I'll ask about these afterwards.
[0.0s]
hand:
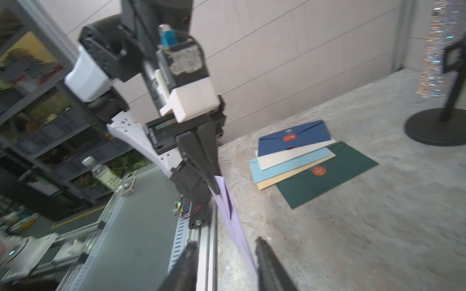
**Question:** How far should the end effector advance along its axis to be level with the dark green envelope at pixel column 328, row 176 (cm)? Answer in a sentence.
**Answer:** Looking down the gripper's axis, the fingertips are behind the dark green envelope at pixel column 328, row 176 by 28.6 cm.

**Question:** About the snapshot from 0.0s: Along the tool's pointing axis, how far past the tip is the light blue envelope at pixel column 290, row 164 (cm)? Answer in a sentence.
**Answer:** The approach depth from the fingertips to the light blue envelope at pixel column 290, row 164 is about 36.4 cm.

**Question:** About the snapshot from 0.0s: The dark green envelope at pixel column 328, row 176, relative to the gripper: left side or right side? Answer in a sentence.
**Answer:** Horizontally, the dark green envelope at pixel column 328, row 176 is offset from the gripper to the right.

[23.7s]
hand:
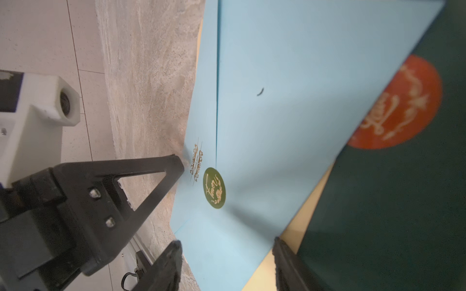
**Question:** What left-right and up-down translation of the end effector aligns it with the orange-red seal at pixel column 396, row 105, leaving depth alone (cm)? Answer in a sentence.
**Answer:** Lining the jaws up with the orange-red seal at pixel column 396, row 105 requires a translation of 5.8 cm right and 7.7 cm up.

